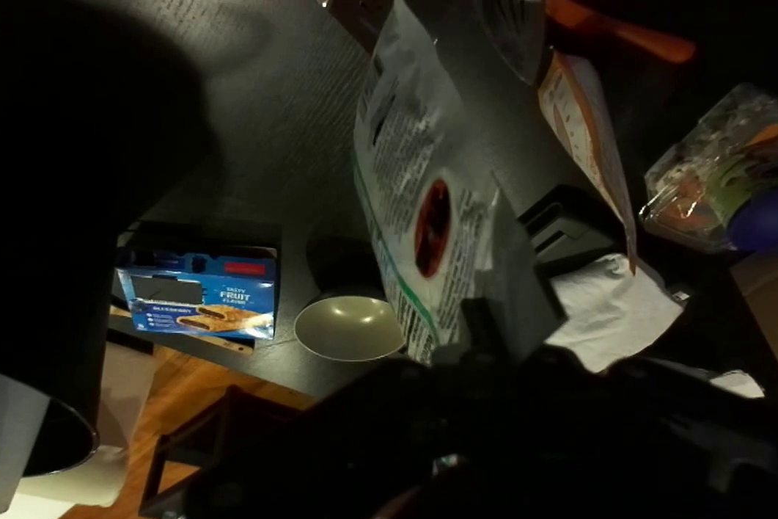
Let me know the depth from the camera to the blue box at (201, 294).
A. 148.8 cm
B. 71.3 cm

B

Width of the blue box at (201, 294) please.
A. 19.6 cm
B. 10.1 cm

A

